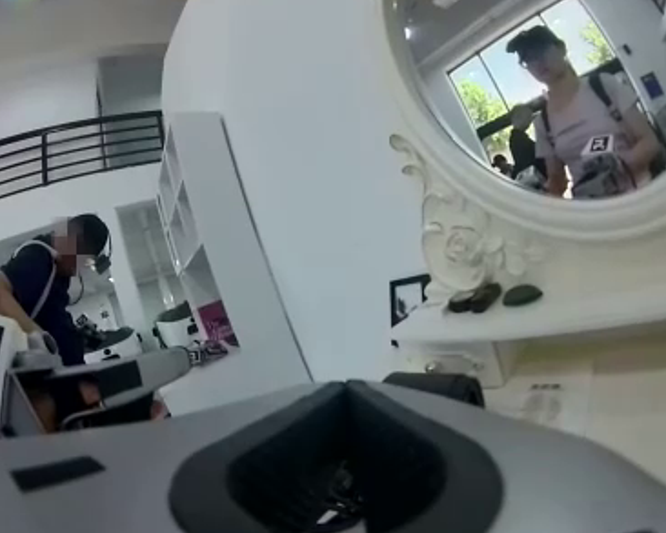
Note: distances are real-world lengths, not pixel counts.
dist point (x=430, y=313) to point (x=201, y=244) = 40.4 inches
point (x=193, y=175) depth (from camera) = 43.8 inches
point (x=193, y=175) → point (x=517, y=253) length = 48.5 inches
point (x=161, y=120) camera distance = 115.2 inches
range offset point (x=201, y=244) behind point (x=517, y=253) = 30.7 inches
